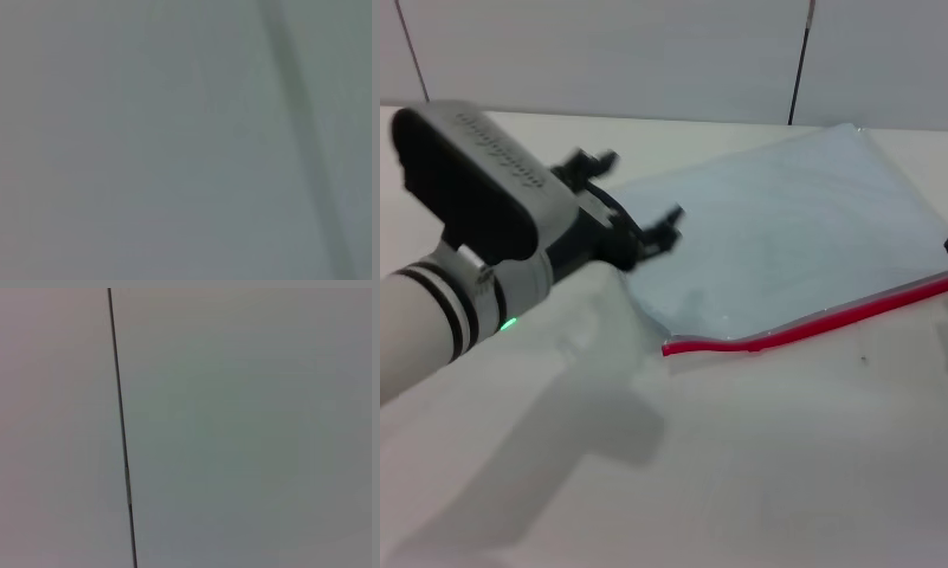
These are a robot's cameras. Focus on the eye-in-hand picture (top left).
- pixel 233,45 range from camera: 42.2 cm
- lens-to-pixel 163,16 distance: 40.1 cm
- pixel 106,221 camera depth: 41.0 cm
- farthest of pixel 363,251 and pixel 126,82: Pixel 363,251
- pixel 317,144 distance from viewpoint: 46.0 cm
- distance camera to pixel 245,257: 45.3 cm
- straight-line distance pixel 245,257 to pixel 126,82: 11.6 cm
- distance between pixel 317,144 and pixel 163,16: 11.5 cm
